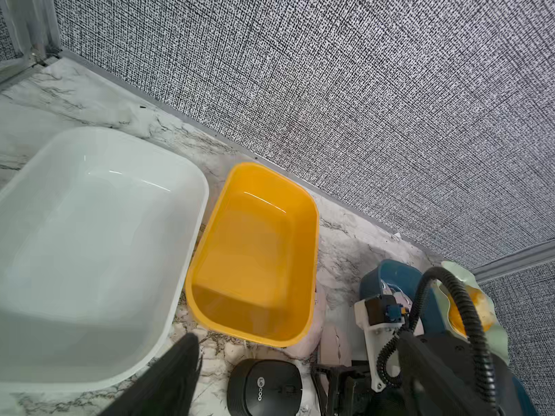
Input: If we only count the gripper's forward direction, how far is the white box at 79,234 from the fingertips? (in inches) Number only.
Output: 6.4
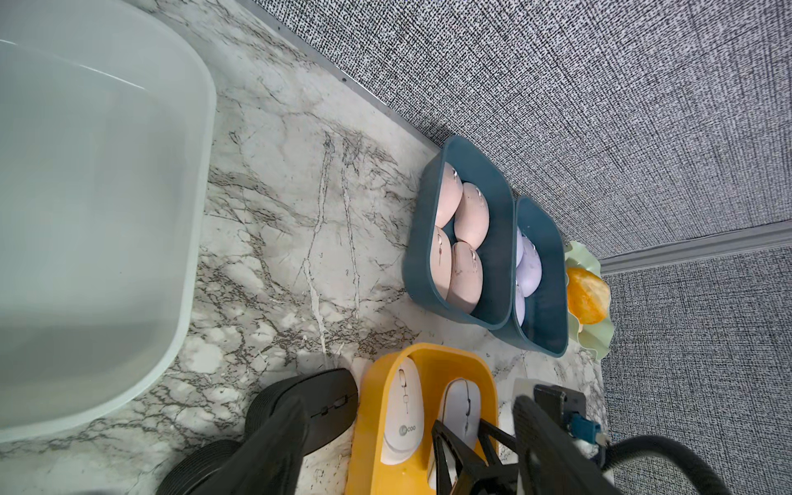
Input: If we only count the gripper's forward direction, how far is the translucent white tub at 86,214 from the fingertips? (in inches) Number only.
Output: 4.9
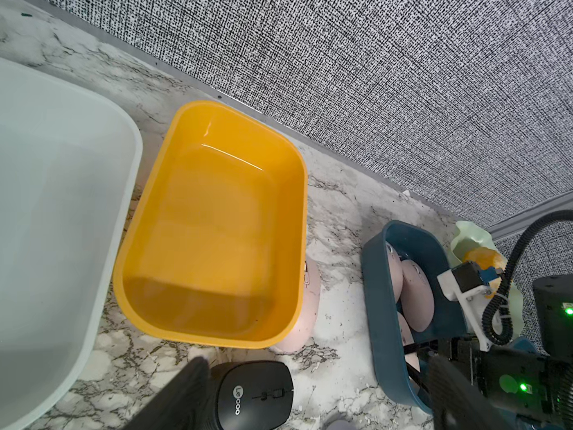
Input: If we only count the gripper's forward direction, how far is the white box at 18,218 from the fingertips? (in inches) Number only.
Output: 5.5
